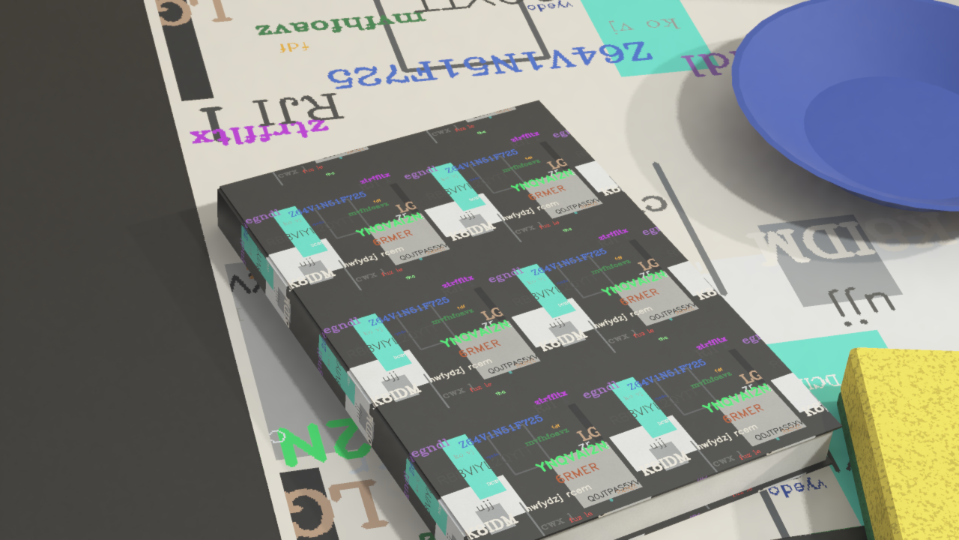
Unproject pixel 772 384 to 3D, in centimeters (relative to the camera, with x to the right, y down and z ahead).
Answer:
(10.0, 3.9, 70.7)

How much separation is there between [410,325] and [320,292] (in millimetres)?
35

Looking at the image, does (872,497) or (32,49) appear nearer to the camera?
(872,497)

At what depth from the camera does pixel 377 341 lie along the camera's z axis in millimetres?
709

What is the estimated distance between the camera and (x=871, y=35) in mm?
885

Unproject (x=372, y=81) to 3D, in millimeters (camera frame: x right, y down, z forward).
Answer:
(-44, -78, 857)

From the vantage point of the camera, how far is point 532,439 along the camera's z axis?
0.68 m

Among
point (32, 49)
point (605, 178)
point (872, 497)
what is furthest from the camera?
point (32, 49)

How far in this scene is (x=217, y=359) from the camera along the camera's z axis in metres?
0.72

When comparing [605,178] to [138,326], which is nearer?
[138,326]

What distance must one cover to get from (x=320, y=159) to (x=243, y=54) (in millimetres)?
102

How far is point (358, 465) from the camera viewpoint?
0.69 meters

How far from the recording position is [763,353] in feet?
2.36

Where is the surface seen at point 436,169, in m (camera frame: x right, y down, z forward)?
(-0.016, -0.038, 0.784)

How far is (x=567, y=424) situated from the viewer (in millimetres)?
685

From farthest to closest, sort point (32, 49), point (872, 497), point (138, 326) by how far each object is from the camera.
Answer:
point (32, 49), point (138, 326), point (872, 497)

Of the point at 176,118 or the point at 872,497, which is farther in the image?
the point at 176,118

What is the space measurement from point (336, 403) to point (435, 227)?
8.4 centimetres

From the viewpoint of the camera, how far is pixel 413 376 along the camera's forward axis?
2.287 feet

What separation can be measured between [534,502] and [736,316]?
11.9cm

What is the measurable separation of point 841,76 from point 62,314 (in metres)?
0.34

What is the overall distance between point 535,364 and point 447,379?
1.23 inches

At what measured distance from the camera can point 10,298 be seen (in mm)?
740
